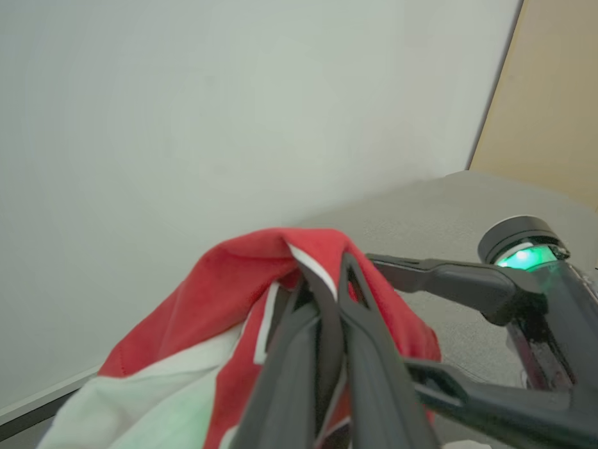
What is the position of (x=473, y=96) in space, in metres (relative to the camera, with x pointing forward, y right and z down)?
(1.313, 0.760, -0.557)

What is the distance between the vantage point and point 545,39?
115.7 centimetres

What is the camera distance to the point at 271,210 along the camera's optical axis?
0.786 metres

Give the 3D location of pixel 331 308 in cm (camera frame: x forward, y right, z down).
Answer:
(7.6, 0.8, 2.1)

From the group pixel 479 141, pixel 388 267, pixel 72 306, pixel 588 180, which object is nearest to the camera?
pixel 388 267

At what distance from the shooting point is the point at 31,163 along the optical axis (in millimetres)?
456

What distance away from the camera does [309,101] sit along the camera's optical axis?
74.2cm

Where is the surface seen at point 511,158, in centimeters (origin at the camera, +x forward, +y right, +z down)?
(128.0, 91.7, -28.5)

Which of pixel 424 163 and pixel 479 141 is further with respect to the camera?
pixel 479 141

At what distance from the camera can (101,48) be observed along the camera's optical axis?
1.515 feet

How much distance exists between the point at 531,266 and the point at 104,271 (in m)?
0.632

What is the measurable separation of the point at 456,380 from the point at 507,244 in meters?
0.112

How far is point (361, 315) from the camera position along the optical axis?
7.3 centimetres

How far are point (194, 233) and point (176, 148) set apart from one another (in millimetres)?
177

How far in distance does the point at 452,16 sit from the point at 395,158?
1.573 ft

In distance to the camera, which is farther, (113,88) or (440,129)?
(440,129)

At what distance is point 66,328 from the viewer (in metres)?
0.564

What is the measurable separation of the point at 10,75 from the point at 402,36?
0.862 meters

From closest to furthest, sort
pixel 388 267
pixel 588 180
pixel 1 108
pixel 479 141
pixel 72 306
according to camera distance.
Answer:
pixel 388 267, pixel 1 108, pixel 72 306, pixel 588 180, pixel 479 141

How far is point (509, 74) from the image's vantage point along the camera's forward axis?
1271 millimetres

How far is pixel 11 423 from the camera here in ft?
1.792

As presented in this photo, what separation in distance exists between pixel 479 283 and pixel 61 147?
1.840 ft

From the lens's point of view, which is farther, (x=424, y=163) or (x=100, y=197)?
(x=424, y=163)
